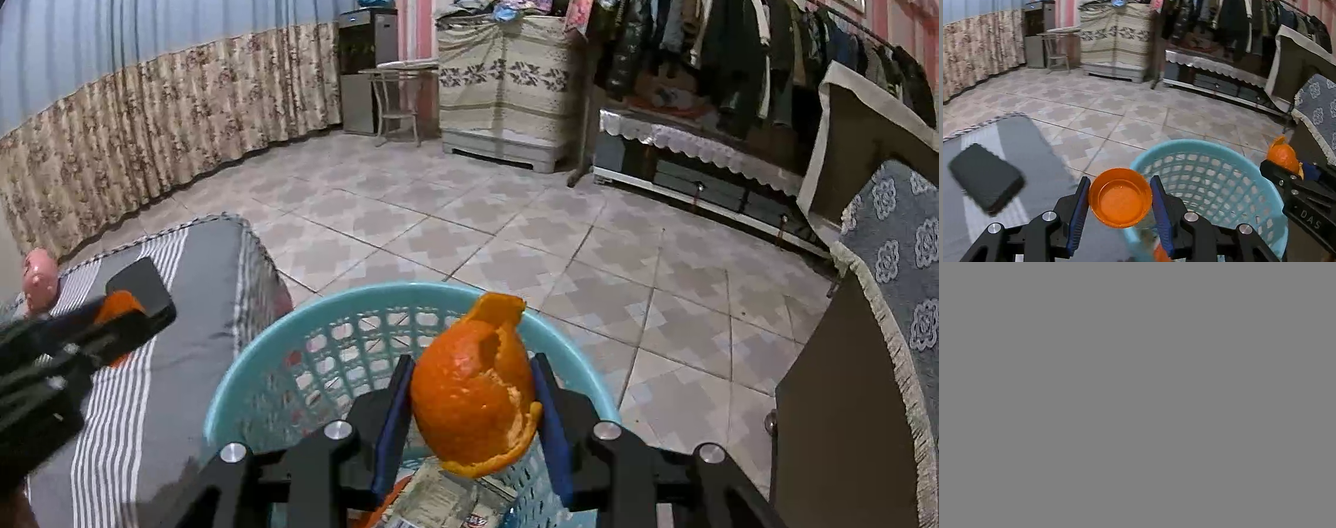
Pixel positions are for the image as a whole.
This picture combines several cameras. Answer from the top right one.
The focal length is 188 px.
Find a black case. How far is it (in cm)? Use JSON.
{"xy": [984, 177], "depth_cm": 21.1}
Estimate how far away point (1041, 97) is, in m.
1.589
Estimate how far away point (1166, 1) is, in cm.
139.6
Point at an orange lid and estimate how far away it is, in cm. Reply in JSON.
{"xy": [1120, 198], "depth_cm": 11.4}
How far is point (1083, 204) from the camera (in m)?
0.094
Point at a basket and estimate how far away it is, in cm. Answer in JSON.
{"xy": [1253, 172], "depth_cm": 24.9}
